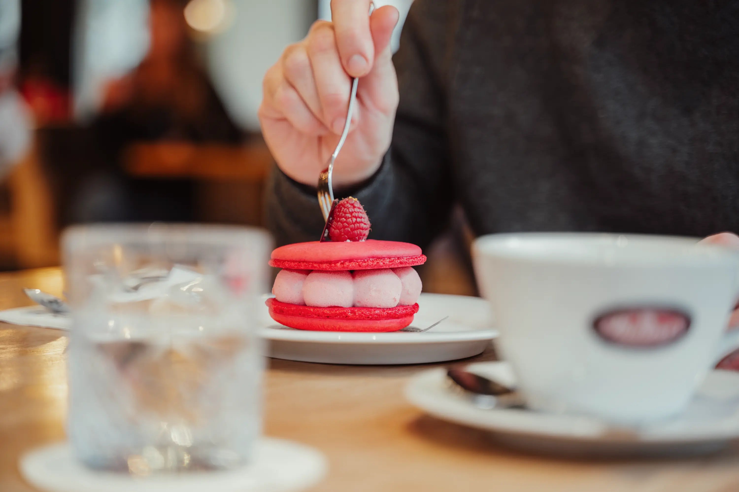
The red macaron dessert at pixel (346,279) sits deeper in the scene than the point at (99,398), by 202 mm.
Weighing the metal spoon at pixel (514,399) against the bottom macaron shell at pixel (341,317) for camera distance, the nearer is the metal spoon.
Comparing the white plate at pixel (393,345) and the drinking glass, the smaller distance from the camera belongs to the drinking glass.
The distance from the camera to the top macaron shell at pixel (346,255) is 587 mm.
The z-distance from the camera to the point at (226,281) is 396 mm.
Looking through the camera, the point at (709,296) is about 419 mm away.
